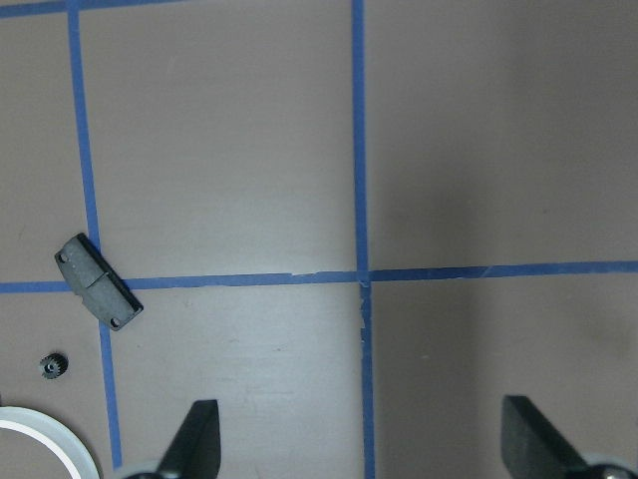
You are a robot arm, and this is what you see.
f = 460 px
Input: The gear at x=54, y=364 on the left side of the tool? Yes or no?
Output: yes
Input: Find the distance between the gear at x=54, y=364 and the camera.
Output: 424 millimeters
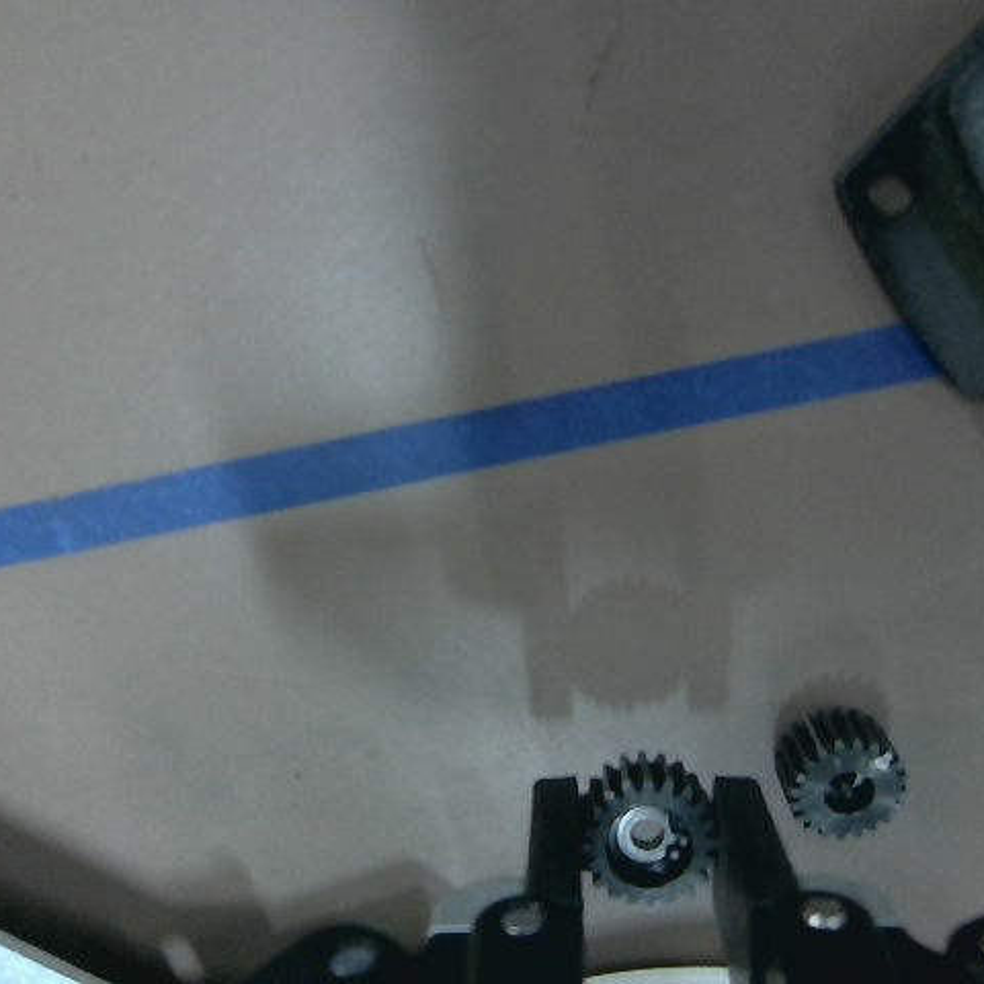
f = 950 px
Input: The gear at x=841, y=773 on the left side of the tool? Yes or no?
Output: no
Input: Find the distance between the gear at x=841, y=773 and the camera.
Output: 173 millimeters
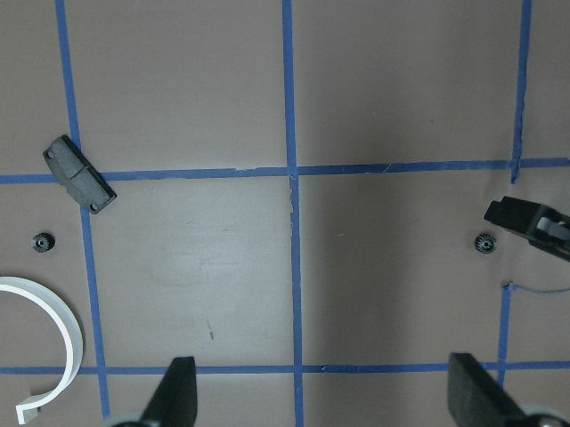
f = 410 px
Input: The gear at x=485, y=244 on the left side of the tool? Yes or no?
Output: no
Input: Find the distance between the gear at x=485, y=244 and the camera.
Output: 461 millimeters
